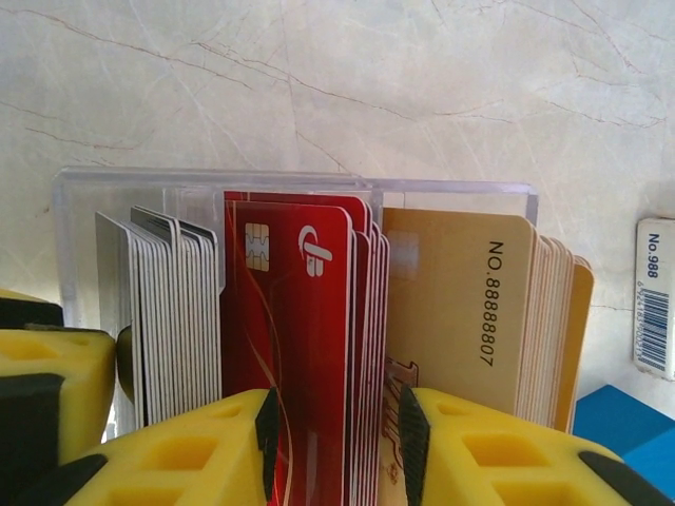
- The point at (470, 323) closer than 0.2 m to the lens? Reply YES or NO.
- YES
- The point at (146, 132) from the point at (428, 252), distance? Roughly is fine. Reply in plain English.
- As the crow flies, the point at (146, 132) to the point at (428, 252) is 0.09 m.
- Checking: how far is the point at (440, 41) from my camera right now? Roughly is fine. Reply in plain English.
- Looking through the camera, the point at (440, 41) is about 0.14 m away.
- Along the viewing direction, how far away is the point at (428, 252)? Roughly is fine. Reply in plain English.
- The distance between the lens and the point at (428, 252) is 0.09 m.
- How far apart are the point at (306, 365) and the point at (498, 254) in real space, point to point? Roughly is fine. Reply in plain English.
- A straight line from the point at (306, 365) to the point at (498, 254) would be 0.05 m long.
